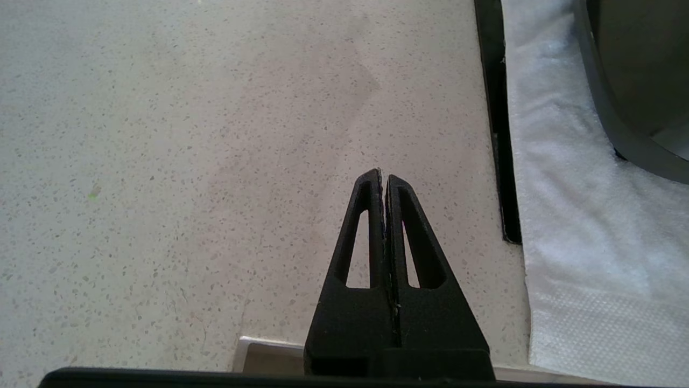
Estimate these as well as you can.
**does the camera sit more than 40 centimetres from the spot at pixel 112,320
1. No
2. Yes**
1.

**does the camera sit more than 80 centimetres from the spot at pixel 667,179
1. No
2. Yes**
1.

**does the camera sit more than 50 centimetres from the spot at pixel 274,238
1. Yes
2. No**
2.

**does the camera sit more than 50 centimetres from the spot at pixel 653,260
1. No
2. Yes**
1.

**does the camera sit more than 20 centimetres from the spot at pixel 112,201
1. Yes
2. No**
1.

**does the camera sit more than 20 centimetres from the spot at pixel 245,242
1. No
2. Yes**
2.

